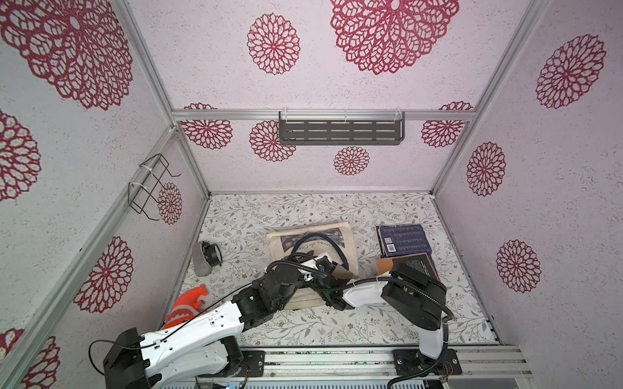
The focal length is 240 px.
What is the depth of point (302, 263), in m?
0.639
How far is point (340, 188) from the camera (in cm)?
127.3
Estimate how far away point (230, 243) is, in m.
1.046
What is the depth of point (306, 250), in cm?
76.5
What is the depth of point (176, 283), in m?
0.978
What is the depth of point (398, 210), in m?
1.168
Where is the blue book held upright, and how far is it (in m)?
(393, 239), 0.996 m
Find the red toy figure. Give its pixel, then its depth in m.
(186, 306), 0.795 m
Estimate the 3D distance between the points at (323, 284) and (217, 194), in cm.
82.3
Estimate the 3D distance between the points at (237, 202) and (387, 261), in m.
0.754
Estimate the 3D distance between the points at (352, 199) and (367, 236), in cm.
23.2
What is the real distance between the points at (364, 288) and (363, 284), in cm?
1.6
